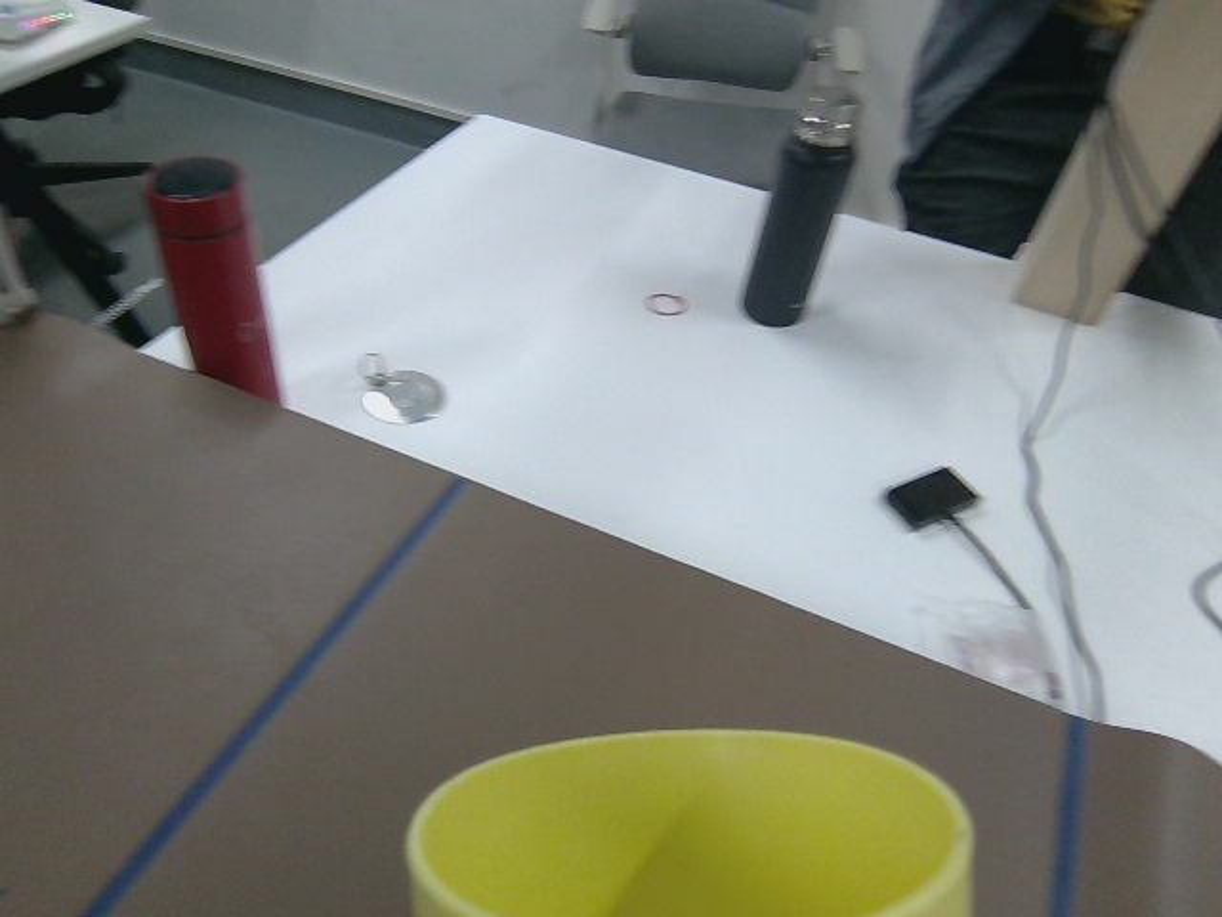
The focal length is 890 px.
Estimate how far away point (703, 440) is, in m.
0.683
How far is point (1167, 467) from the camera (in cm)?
74.7
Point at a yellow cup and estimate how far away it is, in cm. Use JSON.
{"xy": [711, 822], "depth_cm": 14.7}
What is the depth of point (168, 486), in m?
0.543
